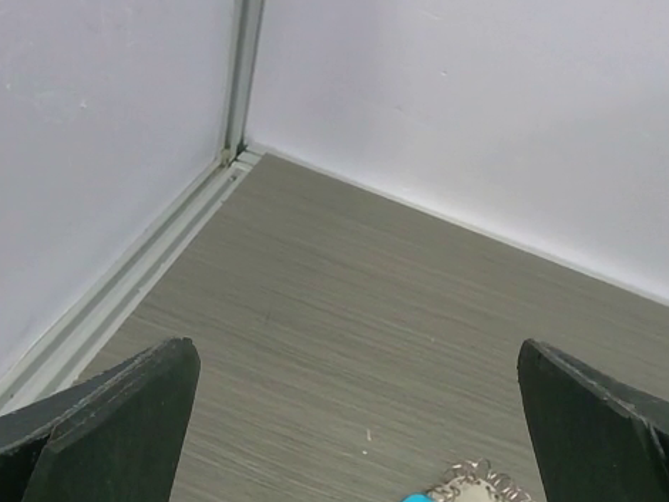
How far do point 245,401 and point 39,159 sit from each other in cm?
25.0

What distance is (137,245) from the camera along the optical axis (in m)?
0.610

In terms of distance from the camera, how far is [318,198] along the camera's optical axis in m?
0.720

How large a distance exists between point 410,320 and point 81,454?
1.710 ft

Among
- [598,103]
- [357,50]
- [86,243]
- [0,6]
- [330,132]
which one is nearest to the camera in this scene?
[0,6]

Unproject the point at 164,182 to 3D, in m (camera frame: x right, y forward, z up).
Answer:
(-0.194, 0.659, 0.077)

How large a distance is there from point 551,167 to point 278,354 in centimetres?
42.8

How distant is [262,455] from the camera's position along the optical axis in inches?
17.39

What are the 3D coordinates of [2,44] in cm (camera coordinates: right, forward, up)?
(-21.0, 37.2, 13.0)

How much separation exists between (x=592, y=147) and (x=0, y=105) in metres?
0.609

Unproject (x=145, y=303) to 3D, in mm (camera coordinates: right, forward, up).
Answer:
(-175, 530, -50)

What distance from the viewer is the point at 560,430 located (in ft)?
0.379

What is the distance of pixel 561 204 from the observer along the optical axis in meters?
0.726

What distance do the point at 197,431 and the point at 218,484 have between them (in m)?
0.047

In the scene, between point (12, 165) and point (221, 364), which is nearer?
point (12, 165)

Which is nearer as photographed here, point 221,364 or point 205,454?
point 205,454

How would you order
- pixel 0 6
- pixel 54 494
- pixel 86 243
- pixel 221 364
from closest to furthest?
pixel 54 494, pixel 0 6, pixel 221 364, pixel 86 243

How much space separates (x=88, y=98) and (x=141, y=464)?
1.412 feet

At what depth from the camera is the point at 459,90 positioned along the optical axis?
2.241 ft

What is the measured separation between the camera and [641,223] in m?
0.708

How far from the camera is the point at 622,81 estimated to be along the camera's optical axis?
621 mm

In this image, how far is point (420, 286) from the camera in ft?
2.099

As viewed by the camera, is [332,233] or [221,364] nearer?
[221,364]
